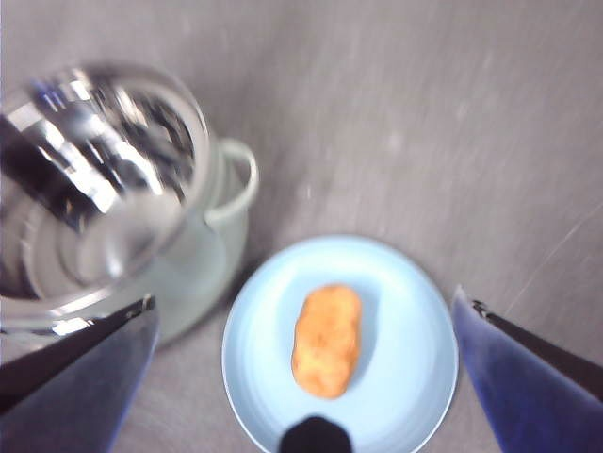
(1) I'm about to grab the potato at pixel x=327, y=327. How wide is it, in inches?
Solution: Close to 2.0 in.
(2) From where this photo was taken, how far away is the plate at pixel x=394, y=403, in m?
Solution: Roughly 0.356 m.
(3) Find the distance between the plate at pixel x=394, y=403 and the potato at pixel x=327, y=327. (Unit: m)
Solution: About 0.089 m apart.
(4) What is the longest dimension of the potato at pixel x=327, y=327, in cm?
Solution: Around 8.7 cm, longest side.
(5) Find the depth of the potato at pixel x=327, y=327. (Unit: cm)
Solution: Looks like 33.9 cm.
